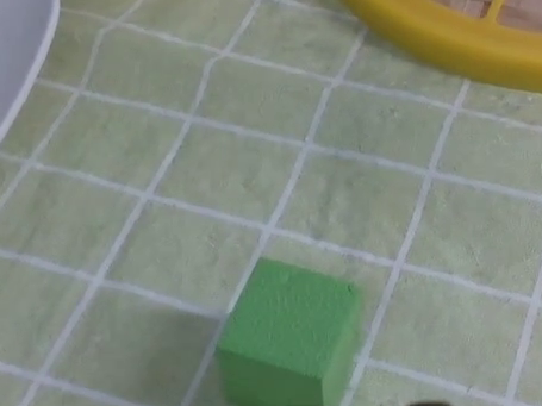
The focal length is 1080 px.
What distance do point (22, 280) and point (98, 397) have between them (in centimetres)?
5.7

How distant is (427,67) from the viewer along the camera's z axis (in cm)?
44.3

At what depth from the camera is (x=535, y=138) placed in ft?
1.361

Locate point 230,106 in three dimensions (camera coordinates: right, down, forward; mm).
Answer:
(-16, -39, 432)

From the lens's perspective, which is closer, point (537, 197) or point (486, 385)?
point (486, 385)

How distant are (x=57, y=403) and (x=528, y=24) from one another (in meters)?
0.234

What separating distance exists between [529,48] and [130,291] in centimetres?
18.4

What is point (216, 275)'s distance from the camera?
381 mm

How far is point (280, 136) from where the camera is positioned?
421 millimetres

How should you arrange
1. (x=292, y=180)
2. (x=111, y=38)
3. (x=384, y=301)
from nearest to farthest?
(x=384, y=301), (x=292, y=180), (x=111, y=38)

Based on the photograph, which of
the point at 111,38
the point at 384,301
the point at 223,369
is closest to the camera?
the point at 223,369

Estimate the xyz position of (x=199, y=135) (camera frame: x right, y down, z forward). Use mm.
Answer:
(-28, -27, 424)

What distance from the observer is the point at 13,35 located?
443mm

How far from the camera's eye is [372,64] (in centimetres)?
44.6

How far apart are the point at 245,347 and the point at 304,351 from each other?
17 mm

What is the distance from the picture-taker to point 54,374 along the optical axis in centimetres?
35.9

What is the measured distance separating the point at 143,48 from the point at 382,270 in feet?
0.487

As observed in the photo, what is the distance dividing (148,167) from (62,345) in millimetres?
82

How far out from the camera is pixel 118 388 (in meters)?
0.355

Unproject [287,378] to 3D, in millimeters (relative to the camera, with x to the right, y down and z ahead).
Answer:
(5, 52, 320)

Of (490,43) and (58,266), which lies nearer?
(58,266)

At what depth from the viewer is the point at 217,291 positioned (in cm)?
37.8
